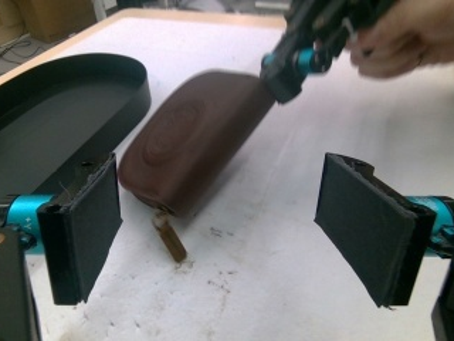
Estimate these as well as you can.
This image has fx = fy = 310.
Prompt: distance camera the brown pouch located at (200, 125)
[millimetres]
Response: 207 mm

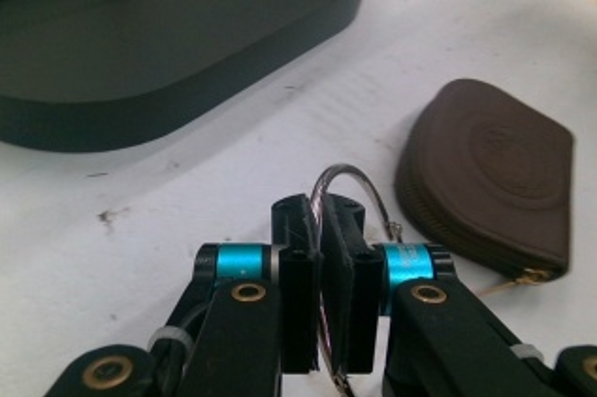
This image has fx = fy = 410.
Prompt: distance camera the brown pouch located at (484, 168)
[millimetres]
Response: 196 mm

